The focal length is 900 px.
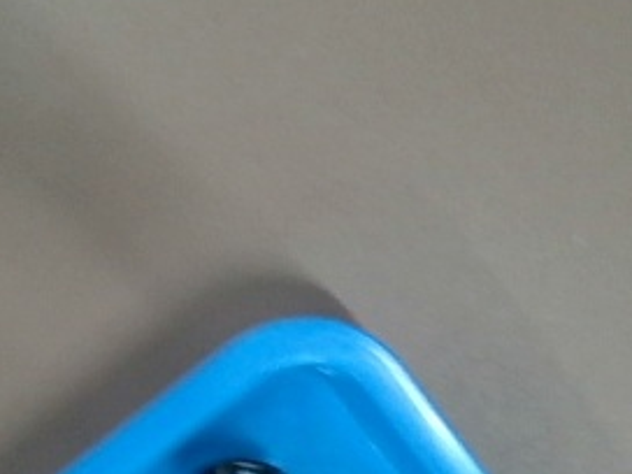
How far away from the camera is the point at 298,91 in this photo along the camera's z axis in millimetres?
289

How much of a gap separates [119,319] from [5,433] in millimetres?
55

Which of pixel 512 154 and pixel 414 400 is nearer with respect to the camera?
pixel 414 400

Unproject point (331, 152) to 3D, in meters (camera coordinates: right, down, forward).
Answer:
(0.004, -0.026, 0.293)

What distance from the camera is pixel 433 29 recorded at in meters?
0.29

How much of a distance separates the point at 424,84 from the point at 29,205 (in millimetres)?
130

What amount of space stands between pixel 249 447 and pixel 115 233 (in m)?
0.08

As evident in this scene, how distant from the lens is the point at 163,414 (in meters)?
0.26

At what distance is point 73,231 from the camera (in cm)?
28.5

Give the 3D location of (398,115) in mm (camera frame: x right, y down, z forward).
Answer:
(26, -38, 294)

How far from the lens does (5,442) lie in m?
0.29

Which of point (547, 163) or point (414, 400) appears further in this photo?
point (547, 163)

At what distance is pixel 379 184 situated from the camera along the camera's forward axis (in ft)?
0.97

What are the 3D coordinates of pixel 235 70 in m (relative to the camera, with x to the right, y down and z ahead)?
(-0.025, -0.051, 0.286)

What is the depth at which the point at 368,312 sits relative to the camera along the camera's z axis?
11.84 inches

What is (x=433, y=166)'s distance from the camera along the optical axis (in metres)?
0.30

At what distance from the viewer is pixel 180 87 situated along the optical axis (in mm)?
284

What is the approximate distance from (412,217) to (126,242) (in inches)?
3.65

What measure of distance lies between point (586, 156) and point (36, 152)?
0.18 meters

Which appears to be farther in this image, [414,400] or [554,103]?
[554,103]

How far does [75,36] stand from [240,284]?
92mm
